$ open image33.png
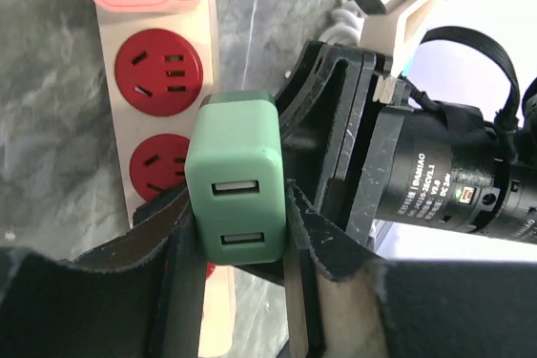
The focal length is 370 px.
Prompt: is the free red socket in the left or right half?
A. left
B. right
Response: A. left

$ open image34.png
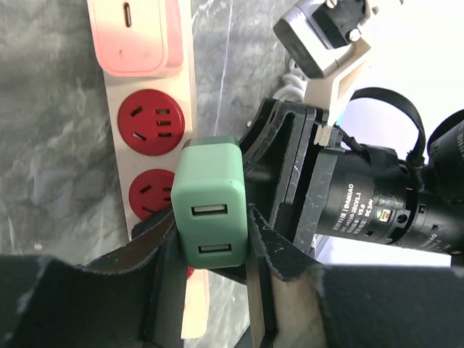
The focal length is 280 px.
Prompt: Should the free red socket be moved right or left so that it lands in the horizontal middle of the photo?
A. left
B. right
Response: B. right

